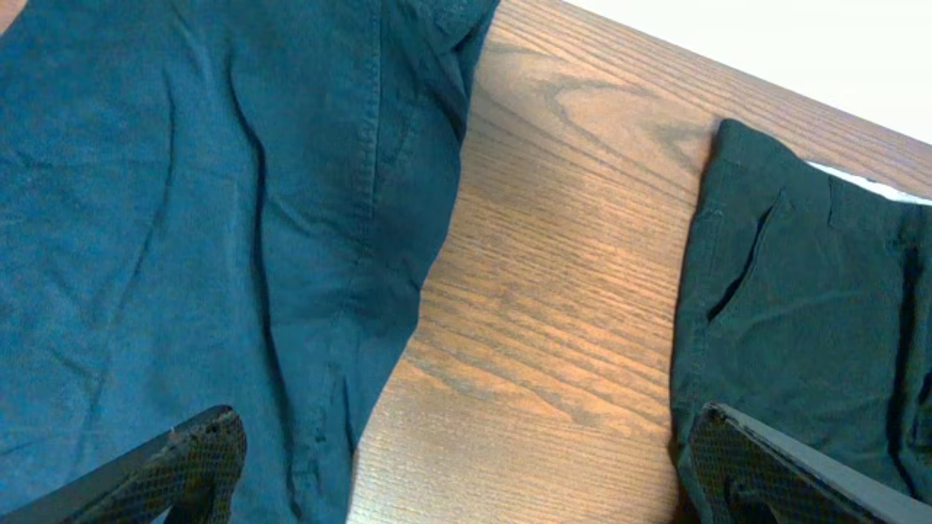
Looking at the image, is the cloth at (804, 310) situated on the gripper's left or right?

Easy: right.

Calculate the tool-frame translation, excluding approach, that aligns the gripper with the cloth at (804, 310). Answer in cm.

The sideways and vertical offset from the gripper's axis to the cloth at (804, 310) is 28.0 centimeters to the right and 13.6 centimeters down.

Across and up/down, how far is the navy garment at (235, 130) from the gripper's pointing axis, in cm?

It's 12.7 centimeters to the left and 2.4 centimeters up.

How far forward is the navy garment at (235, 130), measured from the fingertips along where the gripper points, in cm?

Still 19.0 centimeters.

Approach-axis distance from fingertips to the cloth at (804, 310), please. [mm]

Estimated 264 millimeters.

